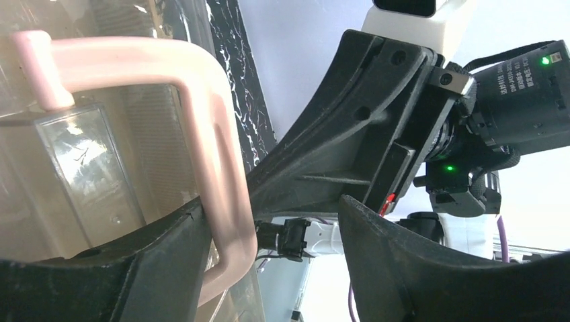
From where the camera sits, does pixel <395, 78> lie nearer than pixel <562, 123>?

Yes

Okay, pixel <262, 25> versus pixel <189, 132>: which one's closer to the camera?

pixel <189, 132>

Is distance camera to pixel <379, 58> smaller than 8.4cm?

No

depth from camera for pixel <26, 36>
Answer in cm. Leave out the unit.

8.2

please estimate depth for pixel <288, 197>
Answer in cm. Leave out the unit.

16.0

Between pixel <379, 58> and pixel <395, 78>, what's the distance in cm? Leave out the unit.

1.5

